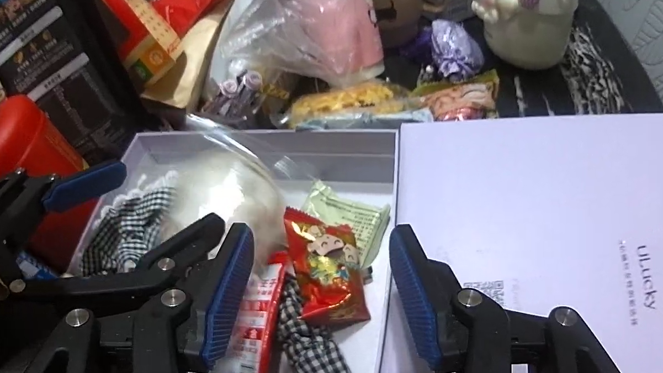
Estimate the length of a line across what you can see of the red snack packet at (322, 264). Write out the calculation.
Actual size ≈ 3.6 cm
Endpoints: (294, 270), (358, 258)
Size in pixels = sqrt((358 - 294)^2 + (270 - 258)^2) = 65 px
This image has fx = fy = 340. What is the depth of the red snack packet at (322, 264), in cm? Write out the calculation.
Depth = focal length * actual size / size in pixels = 340 * 3.6 / 65 = 18.8 cm
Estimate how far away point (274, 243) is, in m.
0.188
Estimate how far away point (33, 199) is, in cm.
12.1
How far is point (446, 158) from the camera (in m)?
0.183
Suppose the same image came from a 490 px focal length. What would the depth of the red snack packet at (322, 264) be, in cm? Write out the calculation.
Depth = focal length * actual size / size in pixels = 490 * 3.6 / 65 = 27.1 cm
